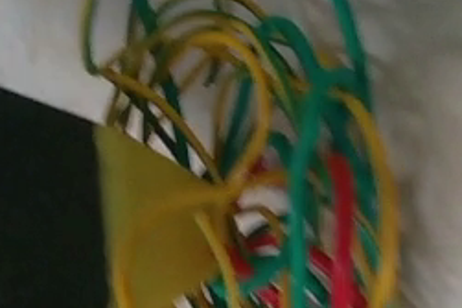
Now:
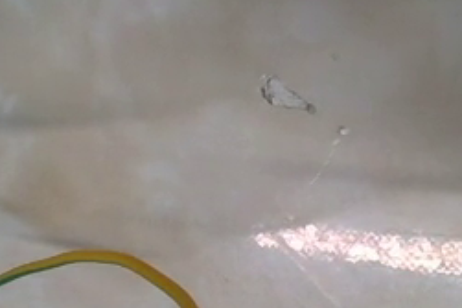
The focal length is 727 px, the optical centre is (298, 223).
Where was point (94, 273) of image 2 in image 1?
out of view
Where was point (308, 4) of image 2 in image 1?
out of view
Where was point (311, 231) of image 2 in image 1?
out of view
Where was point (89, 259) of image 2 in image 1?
out of view
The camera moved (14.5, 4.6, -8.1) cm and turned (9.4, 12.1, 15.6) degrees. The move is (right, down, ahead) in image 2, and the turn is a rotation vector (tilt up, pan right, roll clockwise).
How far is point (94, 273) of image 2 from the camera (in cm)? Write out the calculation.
In image 1: out of view, so can't triangulate
Depth ≈ 18.8 cm
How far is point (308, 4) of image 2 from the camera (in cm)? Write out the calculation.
In image 1: out of view, so can't triangulate
Depth ≈ 13.5 cm
